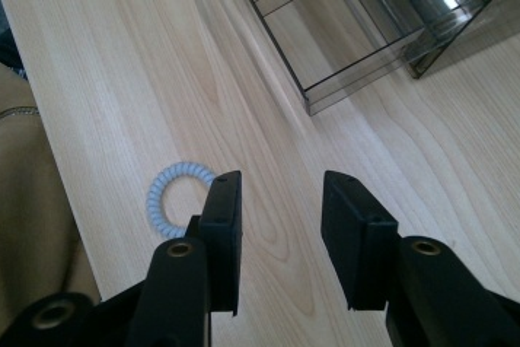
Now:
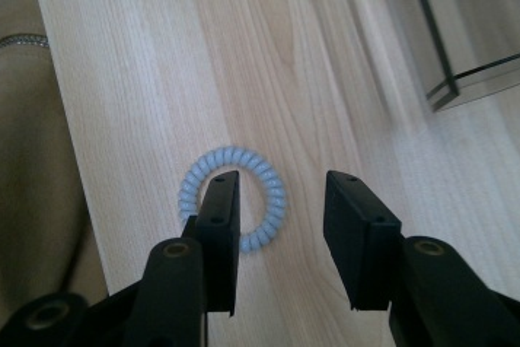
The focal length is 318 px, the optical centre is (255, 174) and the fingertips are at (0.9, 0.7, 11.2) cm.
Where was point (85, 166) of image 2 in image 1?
[72, 195]
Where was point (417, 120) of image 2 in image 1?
[308, 125]
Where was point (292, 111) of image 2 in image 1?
[221, 132]
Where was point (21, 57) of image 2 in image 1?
[16, 124]
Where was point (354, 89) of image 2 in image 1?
[262, 112]
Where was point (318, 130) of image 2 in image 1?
[241, 142]
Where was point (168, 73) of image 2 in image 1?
[130, 119]
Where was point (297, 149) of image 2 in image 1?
[229, 157]
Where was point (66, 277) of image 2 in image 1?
[64, 282]
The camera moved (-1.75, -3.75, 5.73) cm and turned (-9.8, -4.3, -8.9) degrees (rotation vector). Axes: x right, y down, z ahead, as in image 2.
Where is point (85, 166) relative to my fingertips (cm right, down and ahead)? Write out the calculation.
Match in image 1: (72, 195)
Lens distortion: small
Without the rotation = (72, 195) rotated by (9.8, 4.3, 8.9) degrees = (104, 115)
Disparity in y = 115 − 166 = -51 px
Pixels from centre = 115 − 174 = -59 px
Depth = (focal length × move down − pixels from centre × move ahead) ÷ disparity = (318 × (-3.75) − (-59) × 5.73) ÷ (-51) = (-1192.5 − (-338.07)) ÷ (-51) = -854.43 ÷ (-51) = 16.8 cm
Right of the camera = (x − centre x) × depth ÷ focal length = (85 − 255) × 16.8 ÷ 318 = -9.0 cm
Down from the camera = (y − centre y) × depth ÷ focal length = (166 − 174) × 16.8 ÷ 318 = -0.4 cm
Offset = (right, down, depth) − fingertips = (-9.0, -0.4, 16.8) − (0.9, 0.7, 11.2) = (-9.9, -1.1, 5.6) cm
Between the fingers? no
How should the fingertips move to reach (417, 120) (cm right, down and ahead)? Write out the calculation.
Match in image 1: (308, 125)
Lens distortion: small
Without the rotation = (308, 125) rotated by (9.8, 4.3, 8.9) degrees = (347, 78)
Disparity in x = 347 − 417 = -70 px
Pixels from centre = 347 − 255 = 92 px
Depth = (focal length × move right − pixels from centre × move ahead) ÷ disparity = (318 × (-1.75) − 92 × 5.73) ÷ (-70) = (-556.5 − 527.16) ÷ (-70) = -1083.66 ÷ (-70) = 15.5 cm
Right of the camera = (x − centre x) × depth ÷ focal length = (417 − 255) × 15.5 ÷ 318 = 7.9 cm
Down from the camera = (y − centre y) × depth ÷ focal length = (120 − 174) × 15.5 ÷ 318 = -2.6 cm
Offset = (right, down, depth) − fingertips = (7.9, -2.6, 15.5) − (0.9, 0.7, 11.2) = (7.0, -3.3, 4.3) cm
Between the fingers? no
